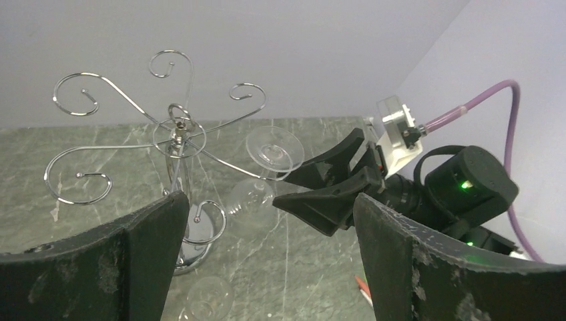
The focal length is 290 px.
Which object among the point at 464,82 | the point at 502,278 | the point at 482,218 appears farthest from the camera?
the point at 464,82

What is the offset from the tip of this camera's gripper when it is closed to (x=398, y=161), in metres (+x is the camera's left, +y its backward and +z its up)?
(-0.127, -0.149, 0.018)

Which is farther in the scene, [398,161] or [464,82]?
[464,82]

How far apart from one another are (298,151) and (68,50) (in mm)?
468

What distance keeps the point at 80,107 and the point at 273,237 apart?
0.497 meters

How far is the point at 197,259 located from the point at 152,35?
426mm

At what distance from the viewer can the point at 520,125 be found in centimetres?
60.2

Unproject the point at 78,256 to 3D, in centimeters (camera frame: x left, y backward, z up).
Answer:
(5.0, -6.9, -2.3)

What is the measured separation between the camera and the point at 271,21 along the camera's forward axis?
57.4cm

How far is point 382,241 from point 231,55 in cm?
58.7

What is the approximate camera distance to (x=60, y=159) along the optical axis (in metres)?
0.581

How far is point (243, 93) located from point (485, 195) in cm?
56.7

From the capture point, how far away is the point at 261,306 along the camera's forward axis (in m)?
0.545

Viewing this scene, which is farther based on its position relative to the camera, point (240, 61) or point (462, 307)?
point (240, 61)

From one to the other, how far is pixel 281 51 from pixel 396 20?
27.9 cm

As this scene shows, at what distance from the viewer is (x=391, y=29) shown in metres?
0.681

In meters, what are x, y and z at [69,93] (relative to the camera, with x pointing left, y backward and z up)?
(0.428, -0.572, 0.138)

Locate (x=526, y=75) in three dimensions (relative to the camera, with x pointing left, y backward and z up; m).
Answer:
(-0.504, -0.586, 0.177)

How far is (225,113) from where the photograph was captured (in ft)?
2.494

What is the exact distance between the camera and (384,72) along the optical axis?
80.9cm

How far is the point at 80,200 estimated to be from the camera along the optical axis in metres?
0.548

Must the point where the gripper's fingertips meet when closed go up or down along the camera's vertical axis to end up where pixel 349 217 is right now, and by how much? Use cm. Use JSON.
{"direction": "down", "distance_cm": 4.7}

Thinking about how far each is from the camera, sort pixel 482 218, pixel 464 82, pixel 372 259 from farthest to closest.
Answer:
pixel 464 82, pixel 482 218, pixel 372 259

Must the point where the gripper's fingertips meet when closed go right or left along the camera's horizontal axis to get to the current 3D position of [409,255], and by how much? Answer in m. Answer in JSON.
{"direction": "right", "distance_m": 0.043}

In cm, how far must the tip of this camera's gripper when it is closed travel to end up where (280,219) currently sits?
52.4

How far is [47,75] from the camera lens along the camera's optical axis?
20.91 inches
